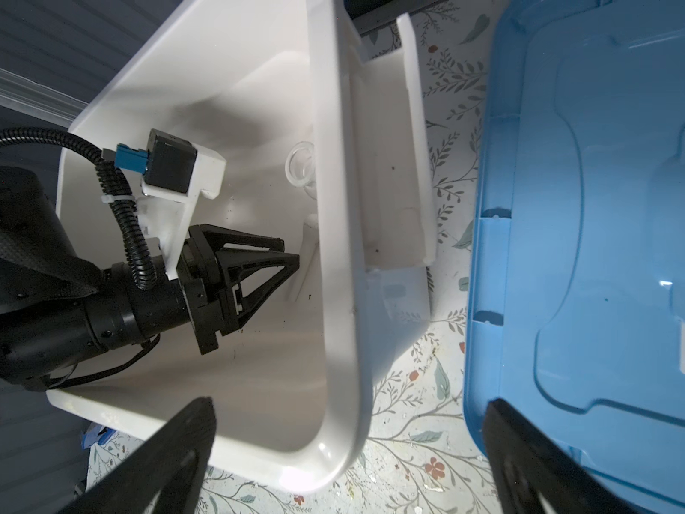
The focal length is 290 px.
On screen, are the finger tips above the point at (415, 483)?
yes
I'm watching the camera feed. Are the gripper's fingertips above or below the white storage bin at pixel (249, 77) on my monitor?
below
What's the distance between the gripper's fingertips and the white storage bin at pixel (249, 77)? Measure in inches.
8.7 inches
